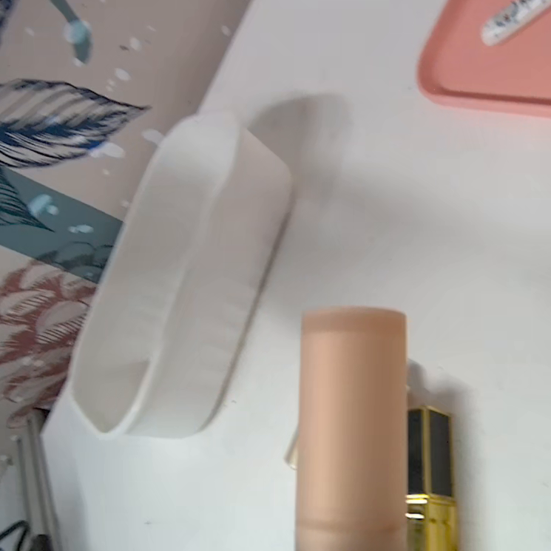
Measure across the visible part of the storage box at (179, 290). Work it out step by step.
Actual size ~ 20.9 cm
Opposite edges: (125, 432), (243, 127)
Size in the image = sqrt((243 - 125)**2 + (432 - 127)**2) = 327 px
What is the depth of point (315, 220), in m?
0.367
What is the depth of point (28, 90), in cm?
57.1
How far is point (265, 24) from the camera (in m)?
0.550
